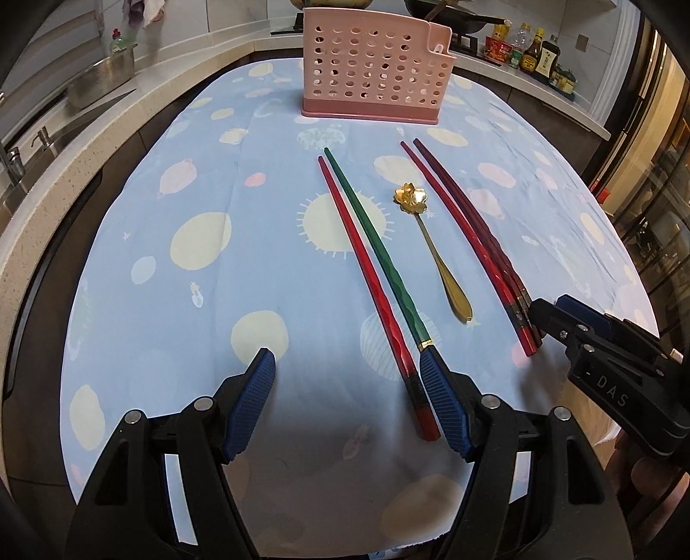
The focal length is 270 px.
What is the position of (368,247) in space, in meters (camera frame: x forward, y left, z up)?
(0.180, -0.015, 0.022)

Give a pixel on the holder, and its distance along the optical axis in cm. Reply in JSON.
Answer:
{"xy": [375, 73], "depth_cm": 23.7}

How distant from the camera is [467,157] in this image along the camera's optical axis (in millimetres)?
260

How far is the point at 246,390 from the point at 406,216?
0.17m

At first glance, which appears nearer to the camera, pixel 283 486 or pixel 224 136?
pixel 283 486

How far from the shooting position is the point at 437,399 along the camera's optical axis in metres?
0.09

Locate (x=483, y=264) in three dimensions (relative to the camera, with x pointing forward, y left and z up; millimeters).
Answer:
(180, -103, 11)

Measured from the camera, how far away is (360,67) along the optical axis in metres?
0.23

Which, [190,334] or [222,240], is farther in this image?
[222,240]

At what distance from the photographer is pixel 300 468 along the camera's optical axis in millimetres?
106

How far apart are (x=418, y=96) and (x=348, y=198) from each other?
20.0cm

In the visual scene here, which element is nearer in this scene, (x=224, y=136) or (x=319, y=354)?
(x=319, y=354)

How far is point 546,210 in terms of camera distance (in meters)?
0.23

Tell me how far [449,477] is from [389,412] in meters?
0.05

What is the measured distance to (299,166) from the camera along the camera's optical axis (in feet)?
0.73

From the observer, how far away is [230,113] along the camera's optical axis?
0.28 m

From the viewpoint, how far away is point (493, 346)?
0.15 meters

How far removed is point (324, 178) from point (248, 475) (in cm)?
22.0
